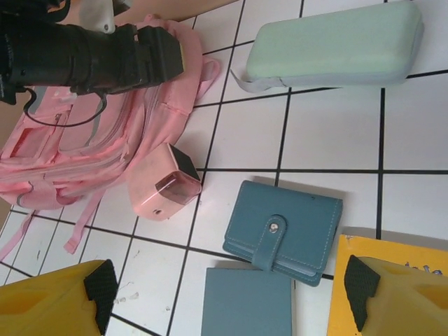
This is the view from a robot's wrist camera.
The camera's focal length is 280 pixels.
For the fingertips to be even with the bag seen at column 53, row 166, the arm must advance 32.2 centimeters.
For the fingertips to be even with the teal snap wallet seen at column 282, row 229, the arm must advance 14.1 centimeters.
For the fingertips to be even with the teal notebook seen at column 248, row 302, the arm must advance 11.0 centimeters.
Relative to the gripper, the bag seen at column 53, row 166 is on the left.
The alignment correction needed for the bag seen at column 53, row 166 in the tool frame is 27.2 centimeters to the left and 11.4 centimeters down.
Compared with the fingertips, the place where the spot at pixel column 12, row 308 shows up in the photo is lower.
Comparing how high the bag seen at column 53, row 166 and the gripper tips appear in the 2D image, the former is higher.
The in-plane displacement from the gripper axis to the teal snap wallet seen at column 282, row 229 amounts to 5.3 centimeters to the right and 9.3 centimeters down.
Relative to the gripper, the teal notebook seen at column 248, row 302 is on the right.
